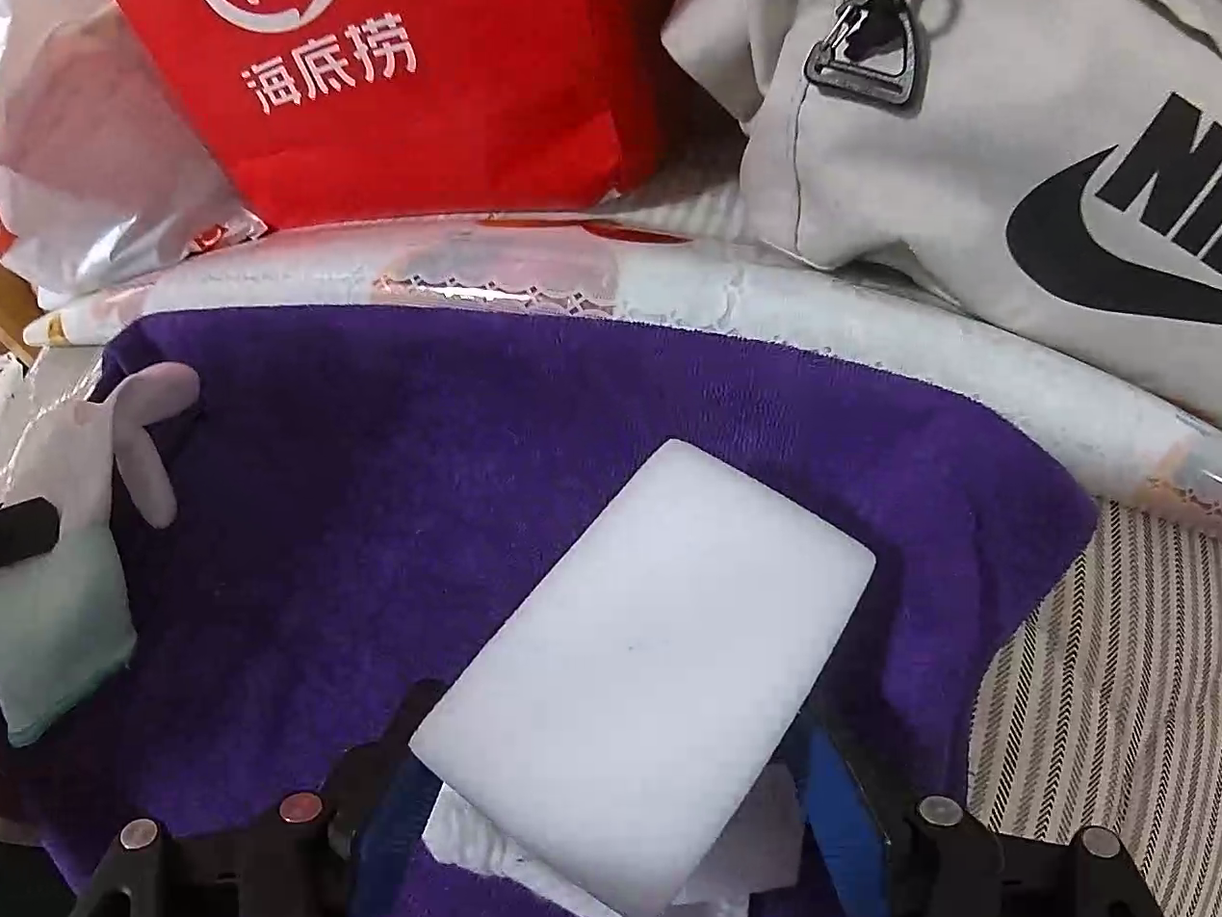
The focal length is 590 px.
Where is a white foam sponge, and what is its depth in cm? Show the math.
Position in the image: (627, 706)
Edges: (537, 586), (771, 752)
Apparent span = √((771 - 537)² + (752 - 586)²) = 287 px
Physical span ≈ 4.9 cm
Distance from the camera = focal length · physical span / apparent span = 590 · 4.9 / 287 = 10.1 cm
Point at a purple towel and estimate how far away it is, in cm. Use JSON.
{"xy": [380, 476], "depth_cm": 17.5}
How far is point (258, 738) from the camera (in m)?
0.148
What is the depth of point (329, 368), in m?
0.174
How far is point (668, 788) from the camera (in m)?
0.086
